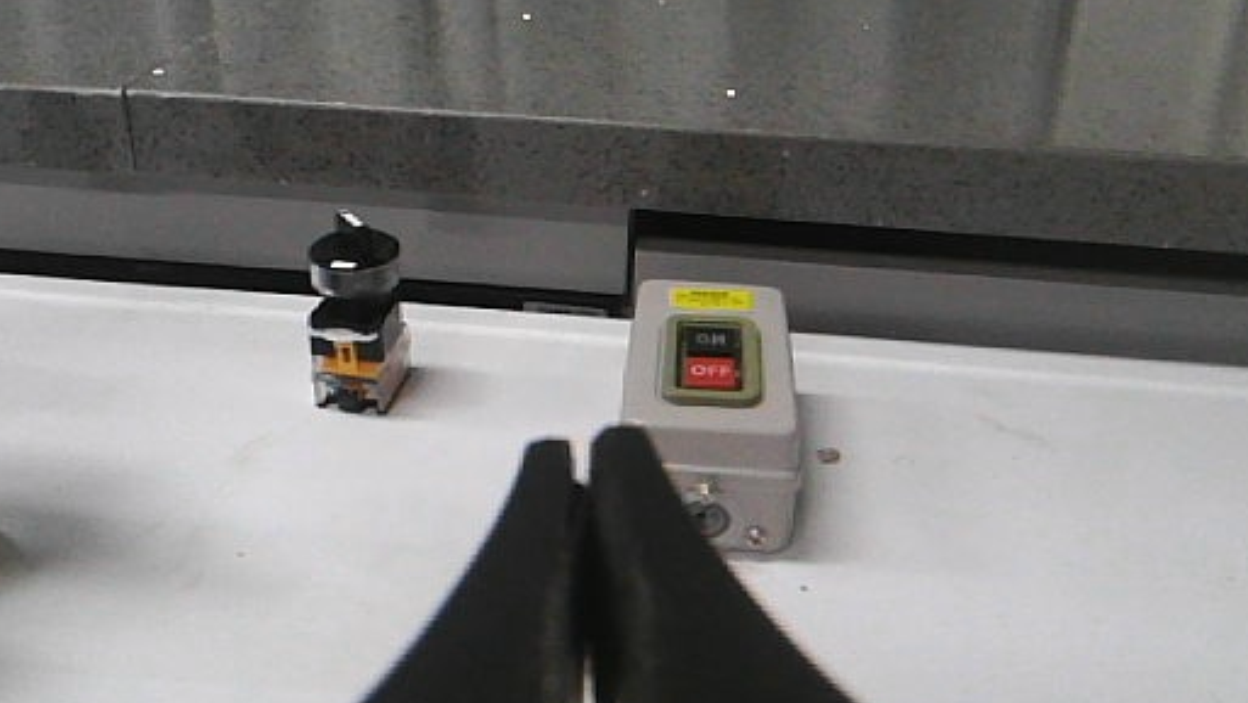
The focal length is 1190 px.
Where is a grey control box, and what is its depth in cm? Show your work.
Position in the image: (711, 366)
Edge pixels: (624, 415), (796, 415)
Size in pixels = 796 − 624 = 172 px
Actual size ≈ 5.5 cm
Distance = focal length × actual size / size in pixels = 1190 × 5.5 / 172 = 38.1 cm
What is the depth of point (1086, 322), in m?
0.513
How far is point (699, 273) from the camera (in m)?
0.530
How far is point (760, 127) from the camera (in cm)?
49.5
